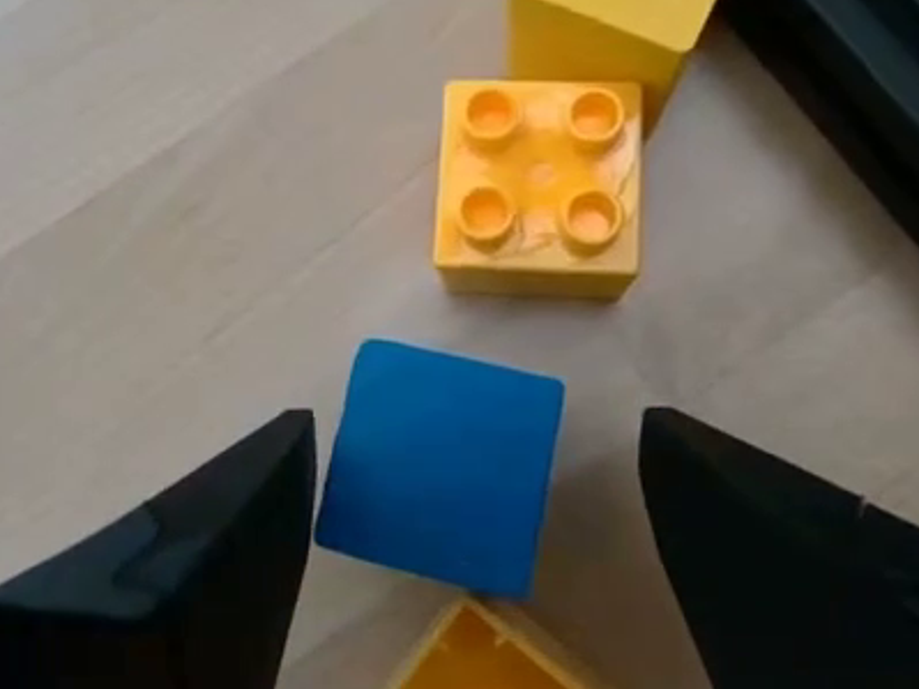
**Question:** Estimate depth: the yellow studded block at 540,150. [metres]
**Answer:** 0.121m.

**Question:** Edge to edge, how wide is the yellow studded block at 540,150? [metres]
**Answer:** About 0.032m, judging by the image.

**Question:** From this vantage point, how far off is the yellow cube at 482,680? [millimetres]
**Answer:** Somewhere near 107mm.

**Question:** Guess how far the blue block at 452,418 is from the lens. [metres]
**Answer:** Maybe 0.105m.

